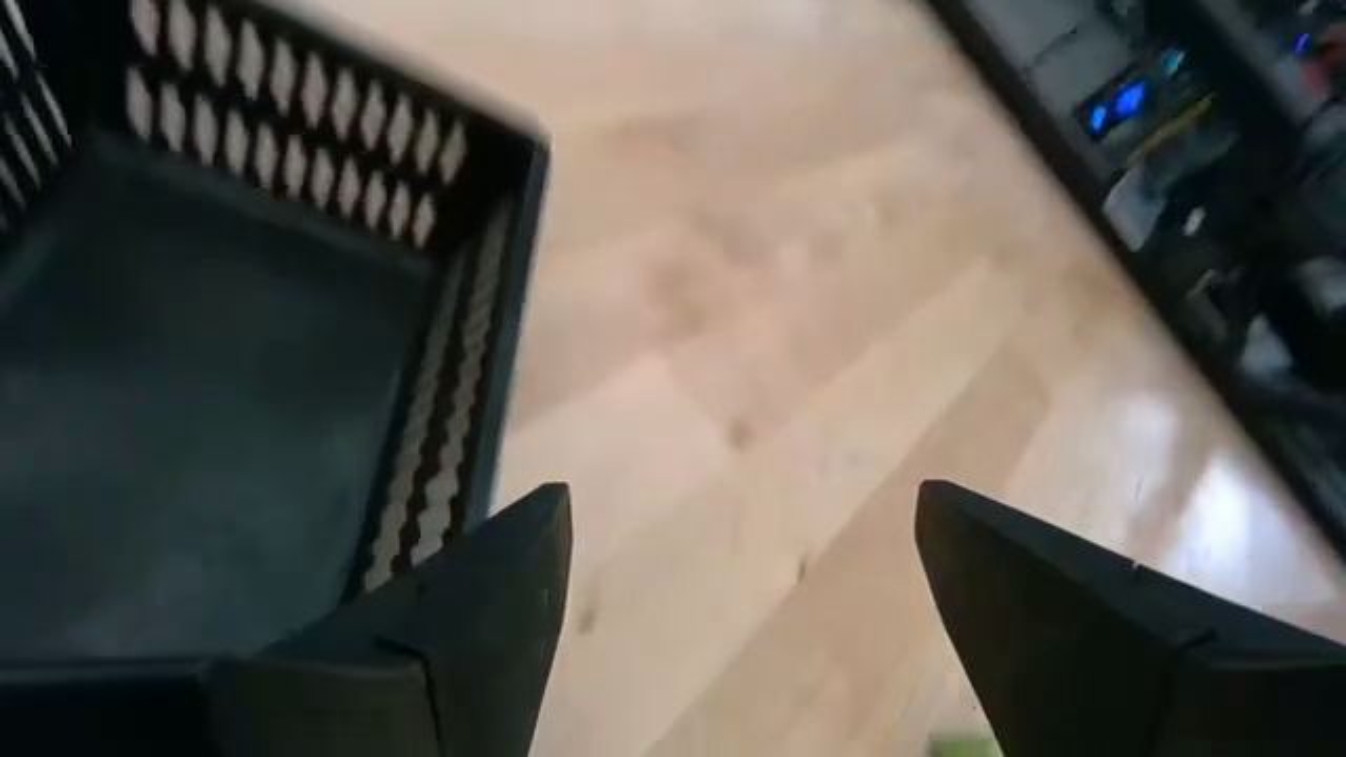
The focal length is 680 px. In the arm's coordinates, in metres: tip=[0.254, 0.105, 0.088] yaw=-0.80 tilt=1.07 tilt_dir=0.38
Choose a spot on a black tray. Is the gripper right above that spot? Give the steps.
Black tray: pixel (268, 202)
Going straight down, the gripper lands at: (510, 629)
Error right in the picture ≈ -0.088 m
Error up in the picture ≈ 0.099 m
Picture right, in the arm's axes = (cos(yaw), sin(yaw)) = (cos(-0.80), sin(-0.80)) = (0.697, -0.717)
Picture up, in the arm's axes = (-sin(yaw), cos(yaw)) = (0.717, 0.697)
Move = error right × picture right + error up × picture up = -0.088 × (0.697, -0.717) + 0.099 × (0.717, 0.697) = (0.010, 0.132) m
New position = tip + move = (0.254, 0.105) + (0.010, 0.132) = (0.264, 0.237) m
Distance to move = √(0.010² + 0.132²) = 0.132 m
Lined up (within 0.02 m)? 0.132 ≥ 0.02, so no
